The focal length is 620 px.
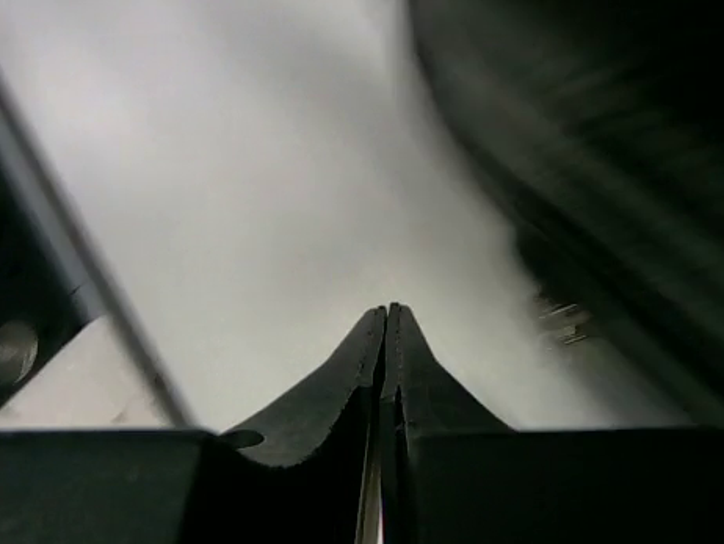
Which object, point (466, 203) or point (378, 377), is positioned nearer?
point (378, 377)

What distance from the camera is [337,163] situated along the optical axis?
265 millimetres

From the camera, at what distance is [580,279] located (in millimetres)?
216

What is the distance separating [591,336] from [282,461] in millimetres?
190

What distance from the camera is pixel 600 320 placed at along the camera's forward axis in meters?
0.212

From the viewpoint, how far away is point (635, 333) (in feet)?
0.674

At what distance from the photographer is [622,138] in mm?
214

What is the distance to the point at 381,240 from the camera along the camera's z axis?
251mm

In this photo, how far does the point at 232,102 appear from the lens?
0.293m

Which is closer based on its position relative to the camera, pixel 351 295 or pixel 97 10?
pixel 351 295

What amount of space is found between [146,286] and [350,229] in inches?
3.99

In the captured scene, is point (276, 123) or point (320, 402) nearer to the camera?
point (320, 402)

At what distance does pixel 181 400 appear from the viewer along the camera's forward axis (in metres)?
0.273

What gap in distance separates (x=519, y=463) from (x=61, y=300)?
309 millimetres

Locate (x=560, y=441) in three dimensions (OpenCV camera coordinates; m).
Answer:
(0.011, 0.009, 0.034)

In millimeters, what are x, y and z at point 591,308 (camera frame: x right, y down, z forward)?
(79, 12, 213)

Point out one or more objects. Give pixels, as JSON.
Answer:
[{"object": "dark shell", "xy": [690, 94]}]
